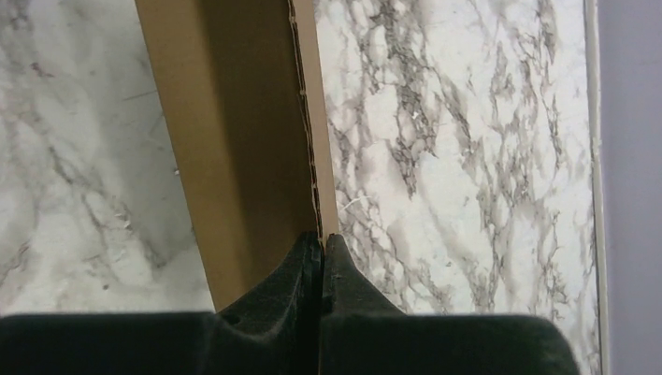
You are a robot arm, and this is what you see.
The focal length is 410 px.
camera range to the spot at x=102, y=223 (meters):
0.32
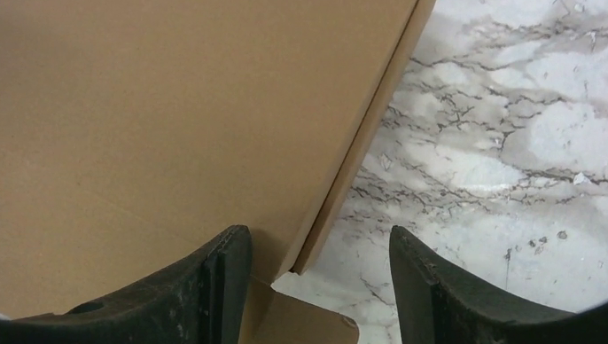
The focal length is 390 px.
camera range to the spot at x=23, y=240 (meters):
0.18
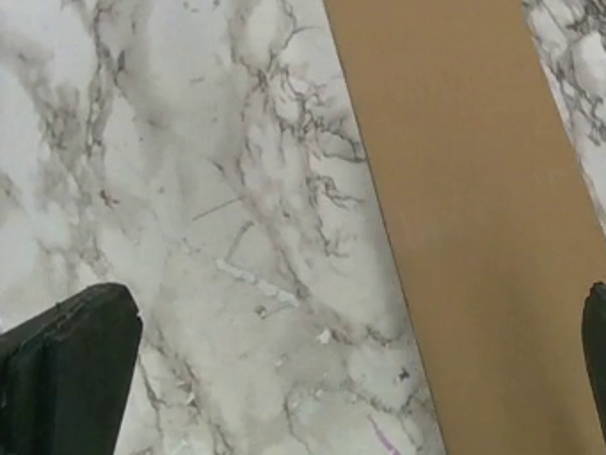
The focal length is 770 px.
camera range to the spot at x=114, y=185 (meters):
0.46
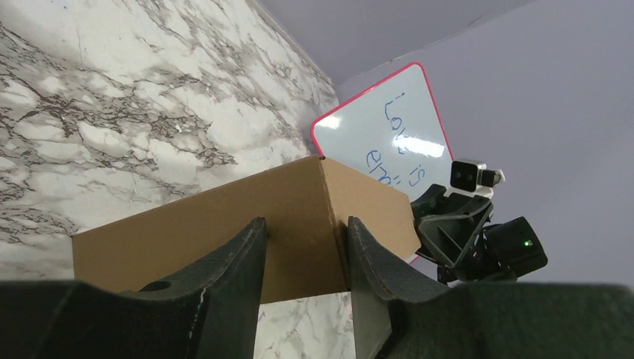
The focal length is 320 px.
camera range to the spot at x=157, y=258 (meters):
0.17
